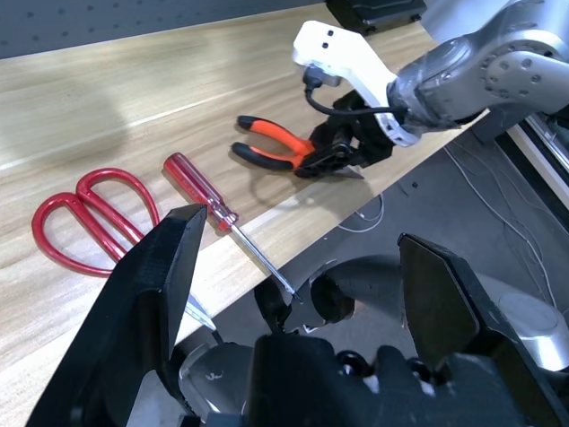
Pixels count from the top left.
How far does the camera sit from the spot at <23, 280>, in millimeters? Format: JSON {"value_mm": 256}
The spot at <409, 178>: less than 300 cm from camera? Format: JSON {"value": true}
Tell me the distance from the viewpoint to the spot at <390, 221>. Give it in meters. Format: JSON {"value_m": 1.321}
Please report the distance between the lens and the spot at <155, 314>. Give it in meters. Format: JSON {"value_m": 0.080}
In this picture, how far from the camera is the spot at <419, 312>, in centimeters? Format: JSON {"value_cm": 10.7}
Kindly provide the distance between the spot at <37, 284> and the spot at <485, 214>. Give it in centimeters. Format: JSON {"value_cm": 166.5}
